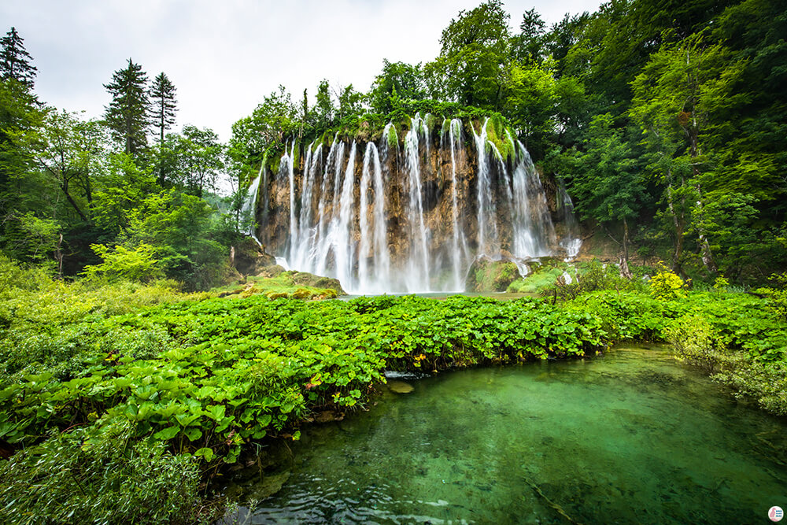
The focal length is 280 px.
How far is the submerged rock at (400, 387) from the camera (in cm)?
358.8
